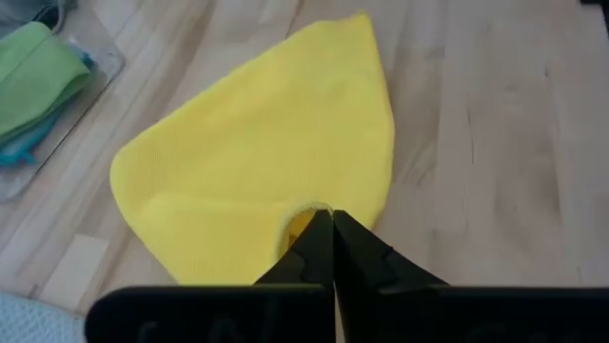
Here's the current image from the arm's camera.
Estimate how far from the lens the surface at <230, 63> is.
From where the picture was taken, the surface at <230, 63> is about 0.372m away.

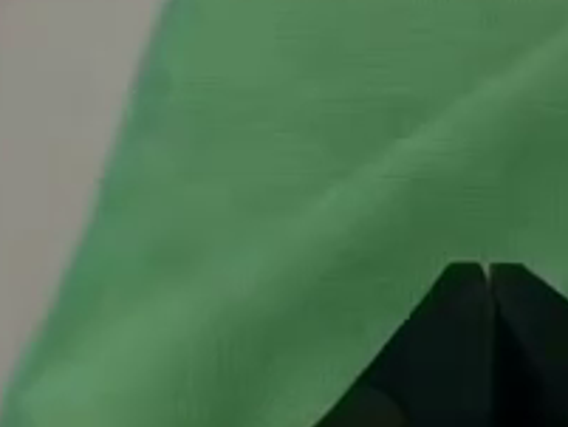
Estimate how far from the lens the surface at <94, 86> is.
From where the picture was taken, the surface at <94, 86> is about 0.260m away.

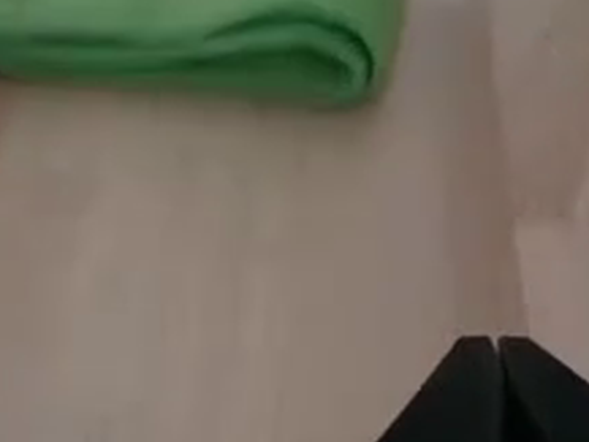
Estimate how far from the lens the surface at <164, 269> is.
From where the picture was taken, the surface at <164, 269> is about 0.190m away.

